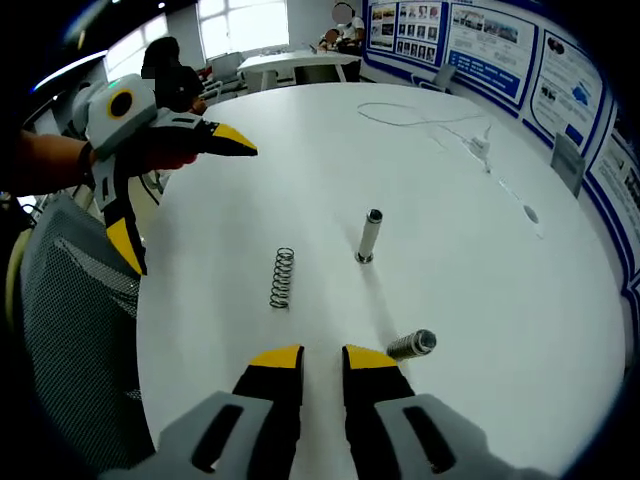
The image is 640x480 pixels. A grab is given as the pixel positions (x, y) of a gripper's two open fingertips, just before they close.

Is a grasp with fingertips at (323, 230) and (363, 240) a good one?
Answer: No

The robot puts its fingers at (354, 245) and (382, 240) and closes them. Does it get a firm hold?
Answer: Yes

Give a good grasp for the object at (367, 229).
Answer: [[348, 234], [387, 246]]

